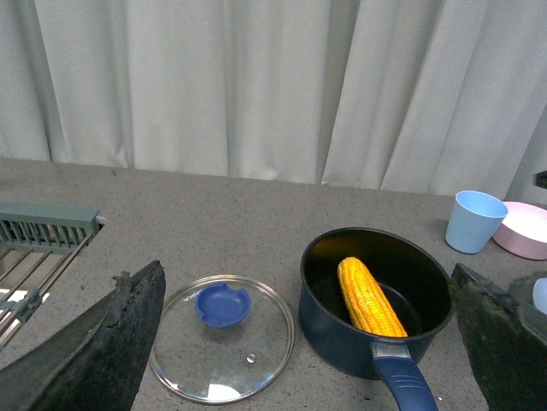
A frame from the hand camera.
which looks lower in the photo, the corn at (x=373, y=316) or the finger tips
the corn at (x=373, y=316)

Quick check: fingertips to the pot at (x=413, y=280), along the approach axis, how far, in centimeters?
25.1 cm

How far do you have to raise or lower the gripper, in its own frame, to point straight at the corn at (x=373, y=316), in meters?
0.211 m down

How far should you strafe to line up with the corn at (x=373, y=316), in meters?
0.097 m right

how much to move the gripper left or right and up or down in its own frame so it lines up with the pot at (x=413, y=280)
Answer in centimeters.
16.9 cm right / 22.5 cm down

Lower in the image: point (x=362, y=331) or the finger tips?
point (x=362, y=331)

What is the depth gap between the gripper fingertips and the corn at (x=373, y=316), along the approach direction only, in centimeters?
17.9 cm

